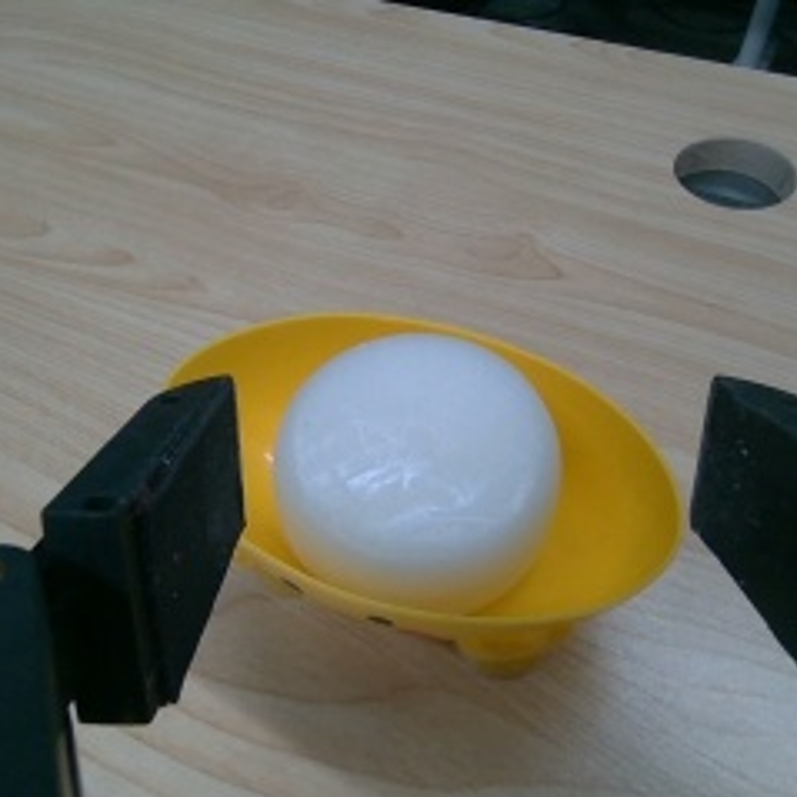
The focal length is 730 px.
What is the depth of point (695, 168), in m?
0.33
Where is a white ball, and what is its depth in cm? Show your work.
Position in the image: (418, 458)
Edges: (278, 438), (555, 499)
Size in pixels = √((555 − 278)² + (499 − 438)²) = 284 px
Actual size ≈ 6.3 cm
Distance from the camera = focal length × actual size ÷ size in pixels = 730 × 6.3 ÷ 284 = 16.2 cm
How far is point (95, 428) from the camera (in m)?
0.25
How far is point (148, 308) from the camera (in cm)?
28.1
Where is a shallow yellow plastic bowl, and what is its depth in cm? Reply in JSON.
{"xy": [615, 538], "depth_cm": 16.6}
